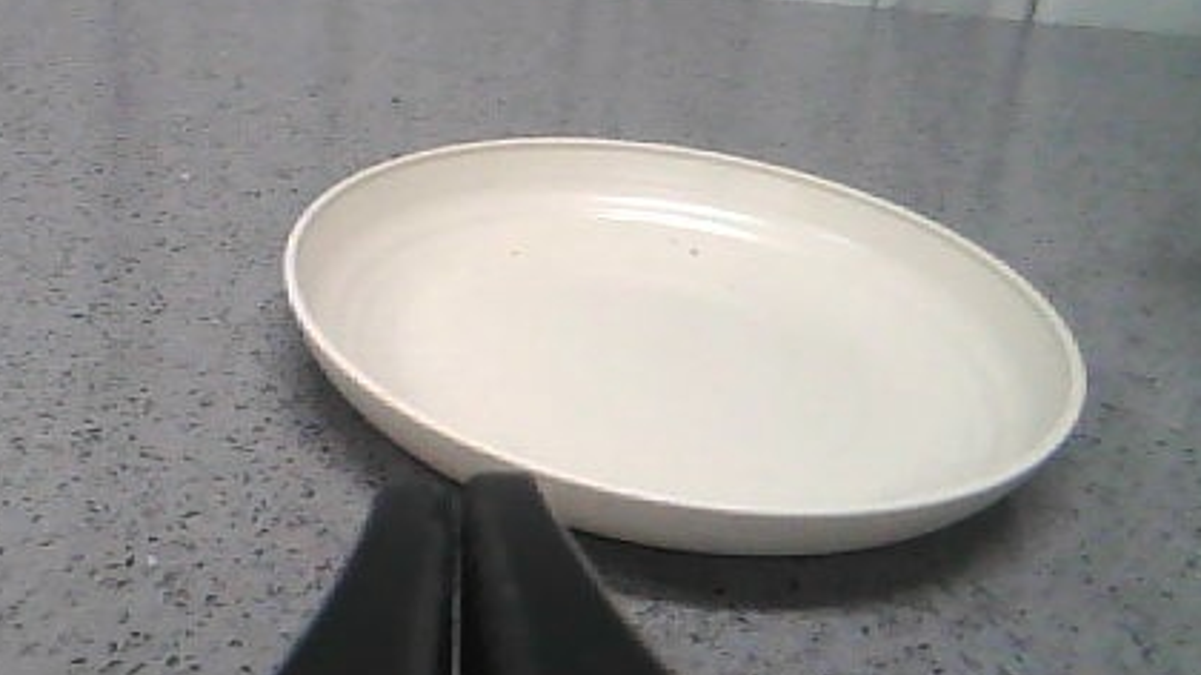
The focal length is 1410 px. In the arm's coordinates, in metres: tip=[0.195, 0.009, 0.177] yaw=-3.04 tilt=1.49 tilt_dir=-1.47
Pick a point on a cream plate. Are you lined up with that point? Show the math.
Cream plate: pixel (727, 353)
Where the gripper would land if lowered vertically: below the image
Error right in the image ≈ 0.087 m
Error up in the image ≈ 0.226 m
Image right, in the arm's axes = (cos(yaw), sin(yaw)) = (cos(-3.04), sin(-3.04)) = (-0.995, -0.101)
Image up, in the arm's axes = (-sin(yaw), cos(yaw)) = (0.101, -0.995)
Move = error right · image right + error up · image up = 0.087 · (-0.995, -0.101) + 0.226 · (0.101, -0.995) = (-0.064, -0.234) m
Goal = tip + move = (0.195, 0.009) + (-0.064, -0.234) = (0.131, -0.225) m
Length of the move = √((-0.064)² + (-0.234)²) = 0.243 m
Lined up (within 0.02 m)? 0.243 ≥ 0.02, so no
